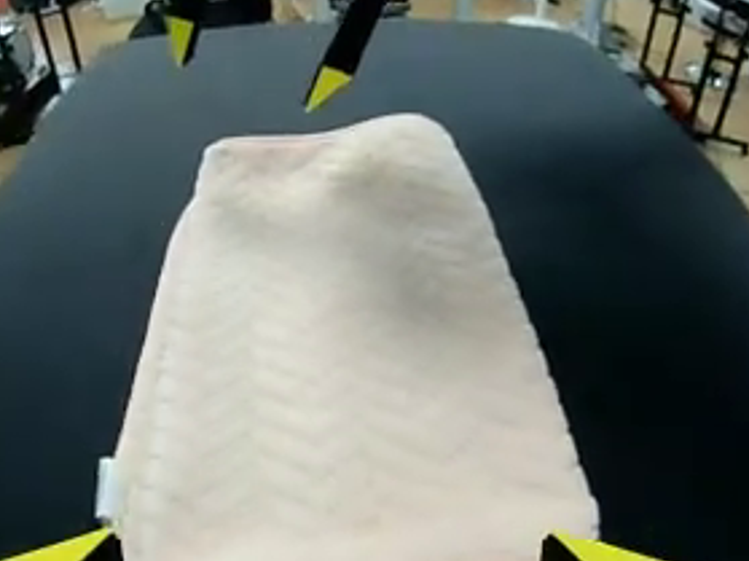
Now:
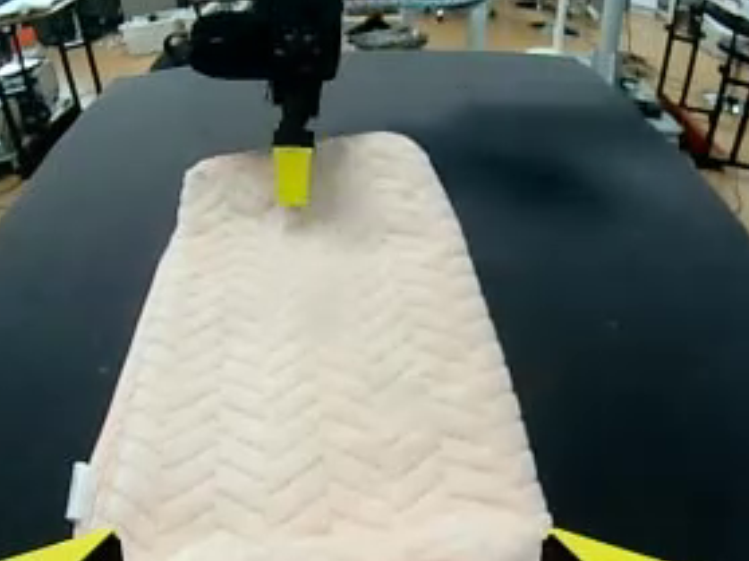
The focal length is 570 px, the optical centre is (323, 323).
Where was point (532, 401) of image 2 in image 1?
[568, 385]
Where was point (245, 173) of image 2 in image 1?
[269, 153]
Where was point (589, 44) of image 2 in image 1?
[572, 13]
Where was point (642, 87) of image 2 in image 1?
[625, 58]
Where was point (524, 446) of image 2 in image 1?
[565, 431]
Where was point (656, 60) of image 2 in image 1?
[639, 32]
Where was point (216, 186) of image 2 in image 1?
[237, 165]
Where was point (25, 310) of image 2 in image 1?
[29, 291]
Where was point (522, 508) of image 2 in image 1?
[570, 493]
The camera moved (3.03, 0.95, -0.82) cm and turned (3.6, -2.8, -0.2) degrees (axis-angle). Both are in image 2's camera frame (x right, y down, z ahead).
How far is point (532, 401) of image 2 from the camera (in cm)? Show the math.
Same point in image 1: (568, 385)
Lens distortion: too large to triangulate
Depth by eye: about 28.8 cm
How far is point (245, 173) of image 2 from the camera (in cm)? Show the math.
Same point in image 1: (269, 153)
Lens distortion: too large to triangulate
Depth by eye: about 39.6 cm
